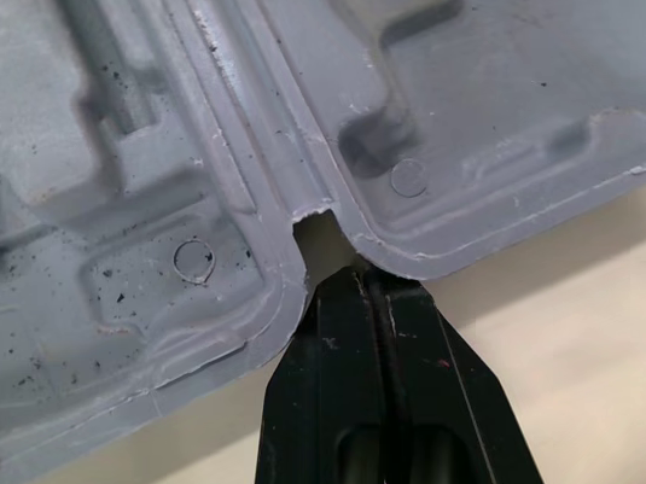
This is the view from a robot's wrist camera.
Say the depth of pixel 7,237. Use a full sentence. The range from the camera to pixel 7,237 is 3.7 inches.
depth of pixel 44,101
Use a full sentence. The camera's distance to pixel 44,101 comes out to 3.2 inches.
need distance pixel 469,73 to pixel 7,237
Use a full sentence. The straight-line distance between pixel 469,73 and pixel 7,237 is 3.9 inches.
